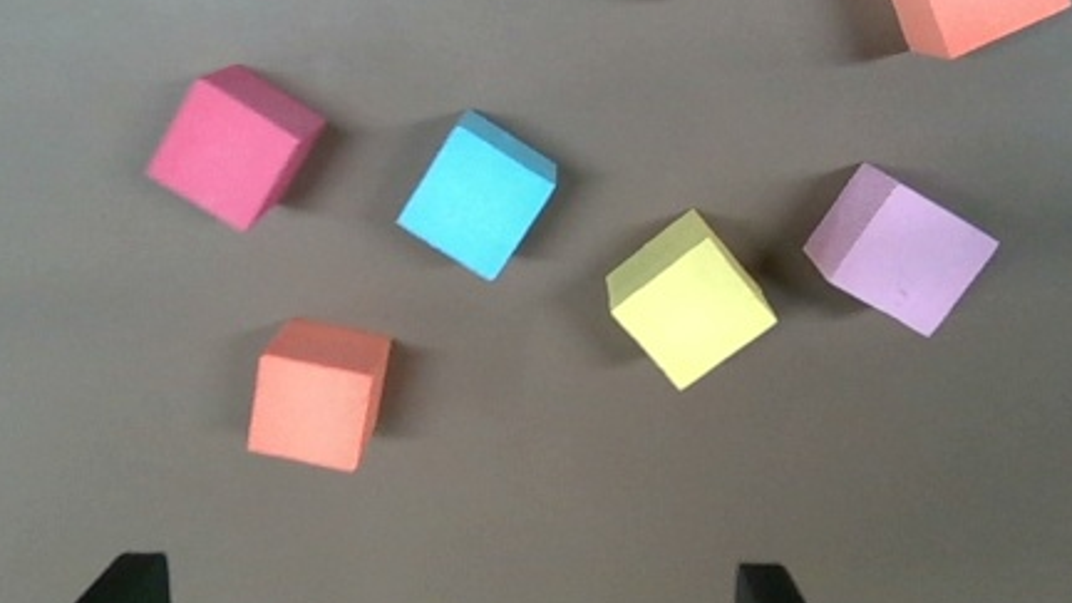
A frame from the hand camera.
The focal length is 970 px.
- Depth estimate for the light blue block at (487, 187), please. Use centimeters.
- The light blue block at (487, 187) sits 49.0 cm from the camera.
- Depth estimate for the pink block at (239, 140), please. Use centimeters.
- The pink block at (239, 140) sits 48.8 cm from the camera.
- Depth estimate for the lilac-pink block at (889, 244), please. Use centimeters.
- The lilac-pink block at (889, 244) sits 48.6 cm from the camera.
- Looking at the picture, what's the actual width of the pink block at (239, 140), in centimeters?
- The true width of the pink block at (239, 140) is 6.5 cm.
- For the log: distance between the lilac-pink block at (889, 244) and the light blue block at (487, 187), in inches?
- The distance of the lilac-pink block at (889, 244) from the light blue block at (487, 187) is about 8.1 in.
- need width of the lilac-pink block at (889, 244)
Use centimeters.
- Width-wise, the lilac-pink block at (889, 244) comes in at 7.8 cm.
